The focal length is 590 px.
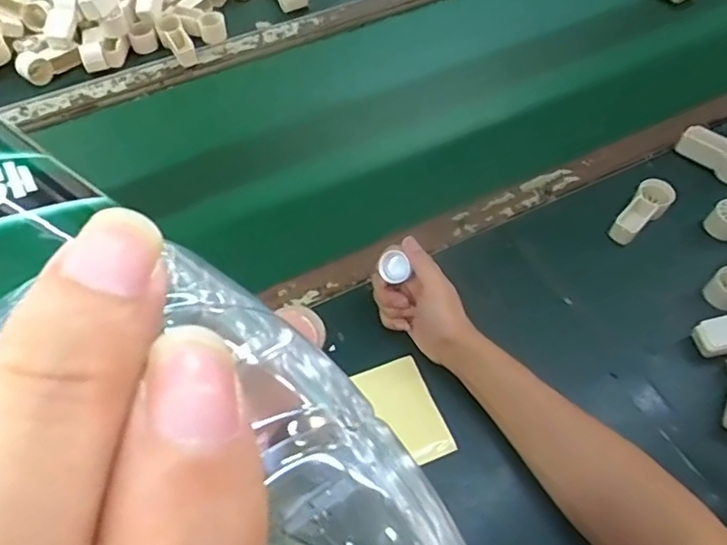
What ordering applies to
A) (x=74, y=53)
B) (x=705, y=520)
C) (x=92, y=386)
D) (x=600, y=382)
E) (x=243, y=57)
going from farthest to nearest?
(x=243, y=57) > (x=74, y=53) > (x=600, y=382) > (x=705, y=520) > (x=92, y=386)

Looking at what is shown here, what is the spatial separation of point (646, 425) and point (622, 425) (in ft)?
0.075

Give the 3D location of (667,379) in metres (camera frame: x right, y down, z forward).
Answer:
(0.313, 0.111, 0.625)

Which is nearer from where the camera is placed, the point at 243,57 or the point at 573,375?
the point at 573,375

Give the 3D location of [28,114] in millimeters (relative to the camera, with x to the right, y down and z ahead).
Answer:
(-482, -227, 832)

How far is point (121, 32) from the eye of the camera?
88.8 cm

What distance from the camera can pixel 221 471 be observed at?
0.220 ft

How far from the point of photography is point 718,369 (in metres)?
0.627

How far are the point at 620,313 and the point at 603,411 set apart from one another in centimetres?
11.3

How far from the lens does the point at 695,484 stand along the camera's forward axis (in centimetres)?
57.1

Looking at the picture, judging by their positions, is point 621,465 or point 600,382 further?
point 600,382

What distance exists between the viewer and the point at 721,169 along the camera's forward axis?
0.765m

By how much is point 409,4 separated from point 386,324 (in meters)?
0.685

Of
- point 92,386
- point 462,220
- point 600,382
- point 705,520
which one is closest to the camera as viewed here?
point 92,386

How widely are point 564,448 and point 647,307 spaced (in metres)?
0.229

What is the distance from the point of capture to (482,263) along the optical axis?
0.700m

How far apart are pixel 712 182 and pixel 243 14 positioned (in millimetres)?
781

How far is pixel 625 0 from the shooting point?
1.126m

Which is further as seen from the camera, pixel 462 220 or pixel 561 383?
pixel 462 220

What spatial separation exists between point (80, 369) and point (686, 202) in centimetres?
78.2

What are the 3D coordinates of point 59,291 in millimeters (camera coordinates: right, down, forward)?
(-37, 2, 71)

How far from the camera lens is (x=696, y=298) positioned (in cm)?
67.6

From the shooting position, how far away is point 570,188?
2.519 feet
